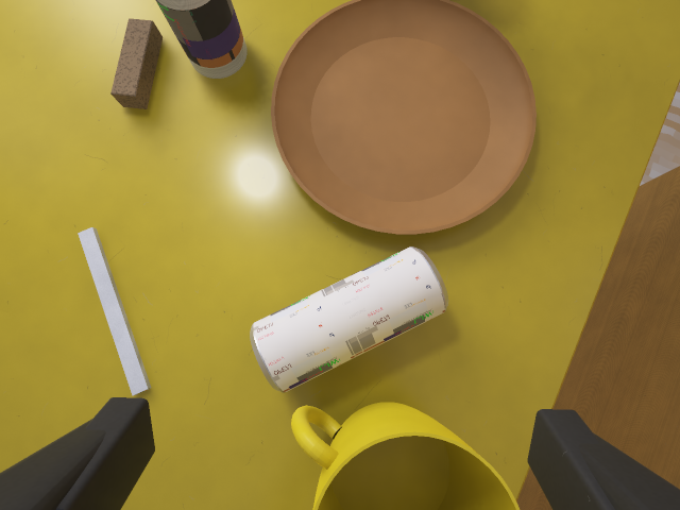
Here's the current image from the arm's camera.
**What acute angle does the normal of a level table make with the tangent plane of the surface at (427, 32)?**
69°

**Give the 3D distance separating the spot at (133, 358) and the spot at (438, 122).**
30.7 cm

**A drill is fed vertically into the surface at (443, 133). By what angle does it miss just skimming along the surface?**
90°

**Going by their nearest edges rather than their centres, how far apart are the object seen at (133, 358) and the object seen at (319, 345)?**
9.1 cm

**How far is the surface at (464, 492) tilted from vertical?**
4°

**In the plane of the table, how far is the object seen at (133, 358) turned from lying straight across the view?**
66°

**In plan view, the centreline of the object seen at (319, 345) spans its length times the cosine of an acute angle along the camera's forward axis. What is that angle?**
66°

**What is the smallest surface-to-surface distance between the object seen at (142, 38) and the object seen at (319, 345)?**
21.1 cm

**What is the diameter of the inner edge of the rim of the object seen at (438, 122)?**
20.7 cm

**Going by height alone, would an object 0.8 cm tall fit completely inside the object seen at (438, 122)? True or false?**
true

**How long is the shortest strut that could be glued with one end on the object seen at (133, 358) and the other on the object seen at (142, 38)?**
10.9 cm

